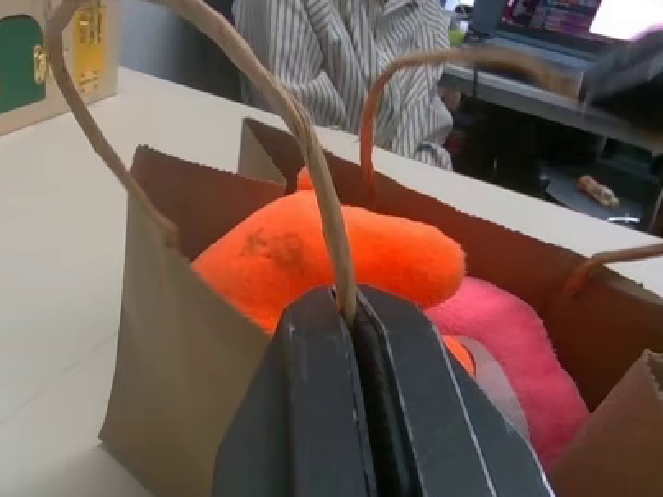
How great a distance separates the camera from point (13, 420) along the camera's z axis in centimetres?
32.0

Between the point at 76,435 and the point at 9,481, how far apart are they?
0.040 metres

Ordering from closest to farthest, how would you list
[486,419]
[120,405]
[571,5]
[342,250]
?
[486,419] < [342,250] < [120,405] < [571,5]

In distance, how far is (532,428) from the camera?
0.740 feet

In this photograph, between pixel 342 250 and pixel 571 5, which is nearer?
pixel 342 250

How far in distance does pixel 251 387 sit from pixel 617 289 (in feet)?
0.792

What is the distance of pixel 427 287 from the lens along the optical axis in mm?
194

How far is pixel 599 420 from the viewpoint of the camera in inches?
7.25

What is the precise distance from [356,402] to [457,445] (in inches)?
0.42

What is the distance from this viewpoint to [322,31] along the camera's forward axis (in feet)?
3.045

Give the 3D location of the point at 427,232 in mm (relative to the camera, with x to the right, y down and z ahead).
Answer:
(29, -5, 202)

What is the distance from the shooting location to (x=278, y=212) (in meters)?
0.203

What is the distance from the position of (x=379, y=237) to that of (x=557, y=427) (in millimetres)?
96

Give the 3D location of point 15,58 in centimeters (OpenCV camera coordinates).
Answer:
(-31.3, -19.0, 61.9)

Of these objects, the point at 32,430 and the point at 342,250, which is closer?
the point at 342,250

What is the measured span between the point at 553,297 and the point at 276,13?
28.51 inches

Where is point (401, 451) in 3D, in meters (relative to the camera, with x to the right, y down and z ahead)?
(0.007, 0.020, 0.064)

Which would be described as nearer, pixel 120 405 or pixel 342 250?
pixel 342 250

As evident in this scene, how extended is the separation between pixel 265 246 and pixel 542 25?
1.296 meters

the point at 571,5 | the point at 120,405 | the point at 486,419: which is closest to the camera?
the point at 486,419

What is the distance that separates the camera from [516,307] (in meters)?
0.271

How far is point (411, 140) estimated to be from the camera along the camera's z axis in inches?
42.56

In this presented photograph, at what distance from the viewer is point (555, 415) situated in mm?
233
